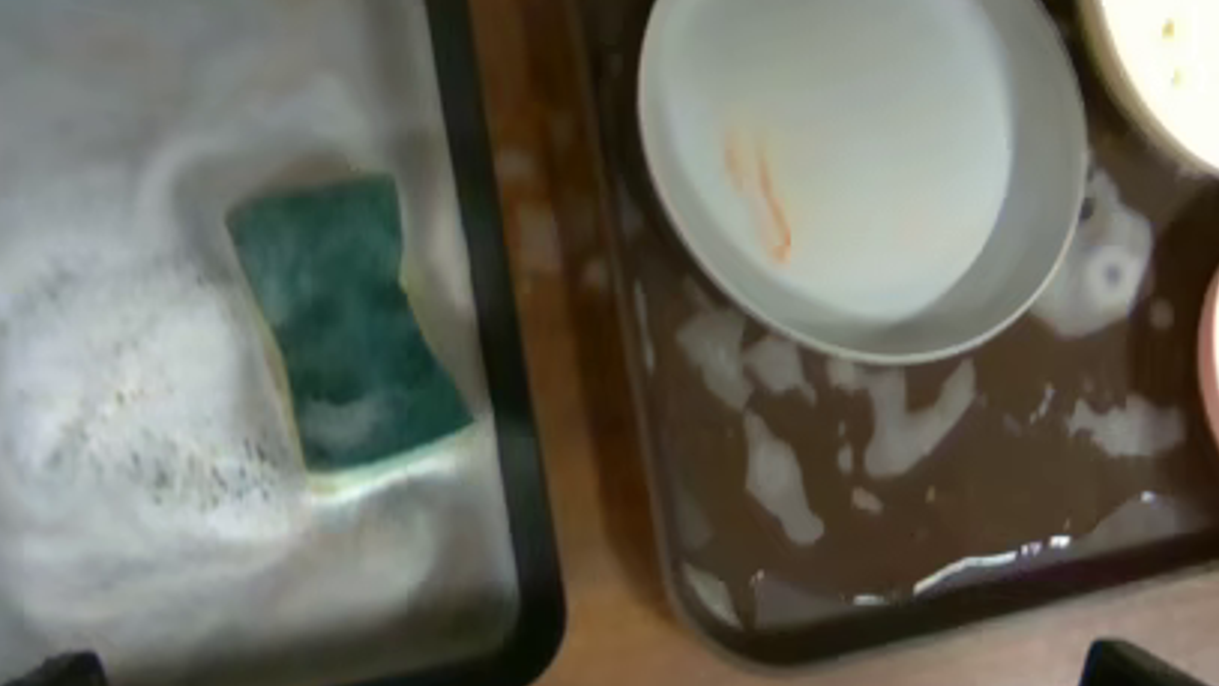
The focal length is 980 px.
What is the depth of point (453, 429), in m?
0.30
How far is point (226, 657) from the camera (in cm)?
30.2
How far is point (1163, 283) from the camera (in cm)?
41.4
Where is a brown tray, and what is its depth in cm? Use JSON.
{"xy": [1028, 519], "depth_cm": 38.1}
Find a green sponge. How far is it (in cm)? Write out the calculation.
Location: (315, 235)
Edge pixels: (305, 189), (393, 456)
Size in pixels = √((393 - 305)² + (456 - 189)²) = 281 px
True size ≈ 8.6 cm
Depth = focal length × true size / size in pixels = 980 × 8.6 / 281 = 30.0 cm
